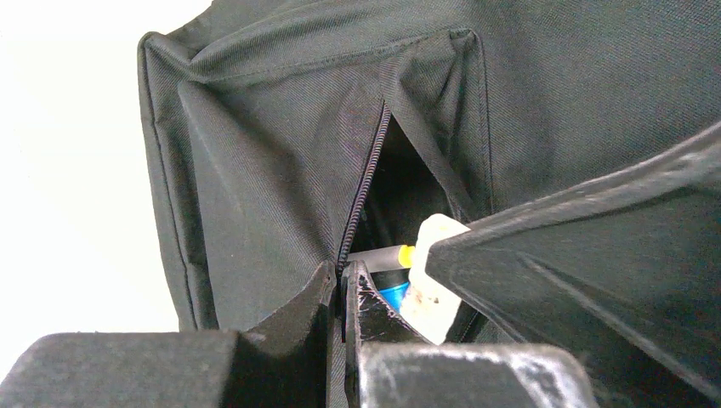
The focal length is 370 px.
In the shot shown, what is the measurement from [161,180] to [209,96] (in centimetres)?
7.0

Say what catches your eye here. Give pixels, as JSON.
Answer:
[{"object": "eraser", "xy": [427, 307]}]

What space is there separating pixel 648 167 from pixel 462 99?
0.443 feet

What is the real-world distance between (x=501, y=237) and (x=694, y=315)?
0.044 m

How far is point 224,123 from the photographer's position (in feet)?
0.732

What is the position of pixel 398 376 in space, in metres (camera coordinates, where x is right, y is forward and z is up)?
(0.003, 0.031, -0.015)

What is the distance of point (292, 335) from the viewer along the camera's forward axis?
76 mm

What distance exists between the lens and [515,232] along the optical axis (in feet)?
0.331

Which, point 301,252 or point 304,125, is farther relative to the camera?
point 304,125

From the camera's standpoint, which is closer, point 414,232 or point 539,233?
point 539,233

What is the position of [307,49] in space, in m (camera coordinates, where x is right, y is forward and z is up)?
(-0.034, 0.213, 0.093)

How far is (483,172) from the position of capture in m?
0.207

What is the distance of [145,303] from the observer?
1.254ft

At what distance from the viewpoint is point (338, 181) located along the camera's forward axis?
0.194 metres

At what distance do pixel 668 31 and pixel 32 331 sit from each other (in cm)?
62.7

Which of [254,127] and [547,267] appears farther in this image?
[254,127]

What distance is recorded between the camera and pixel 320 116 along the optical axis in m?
0.212

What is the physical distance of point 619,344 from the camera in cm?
8.9
